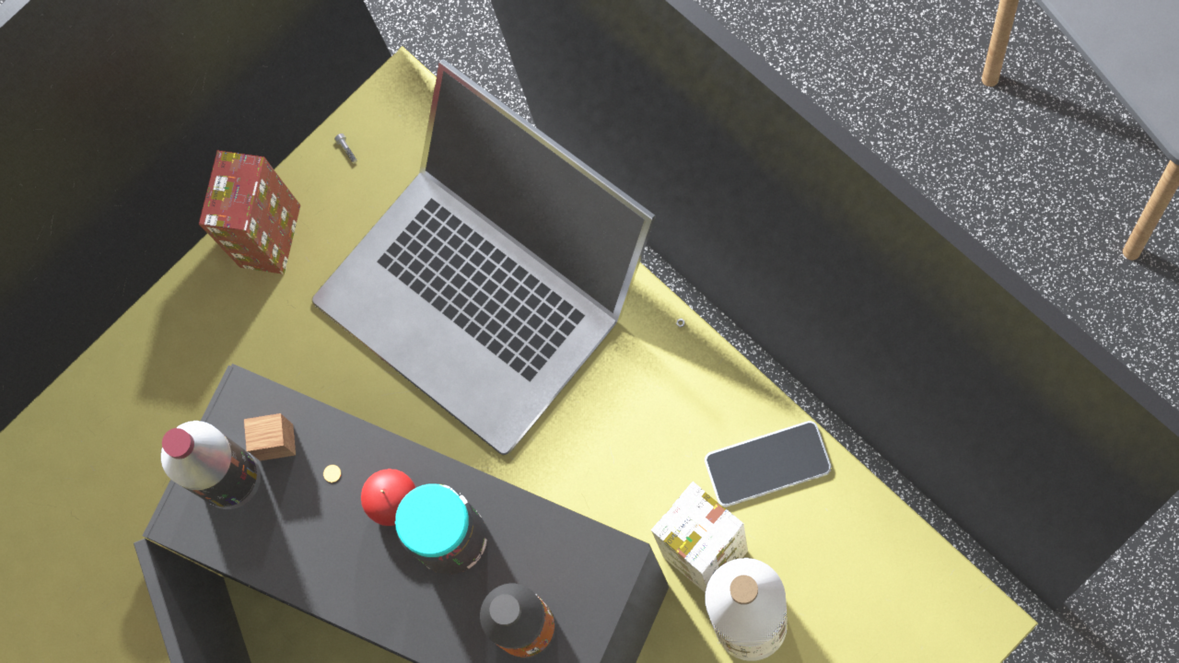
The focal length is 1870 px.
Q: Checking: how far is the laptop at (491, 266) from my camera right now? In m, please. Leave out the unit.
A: 2.41
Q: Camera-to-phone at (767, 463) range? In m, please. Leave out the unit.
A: 2.31
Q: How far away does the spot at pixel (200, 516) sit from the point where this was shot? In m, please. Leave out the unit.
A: 2.07
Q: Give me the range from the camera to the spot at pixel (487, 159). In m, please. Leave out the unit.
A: 2.35
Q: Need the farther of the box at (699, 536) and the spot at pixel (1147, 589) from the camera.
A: spot at pixel (1147, 589)
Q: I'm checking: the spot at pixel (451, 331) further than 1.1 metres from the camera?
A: Yep
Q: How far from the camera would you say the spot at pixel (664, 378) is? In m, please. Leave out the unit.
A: 2.36
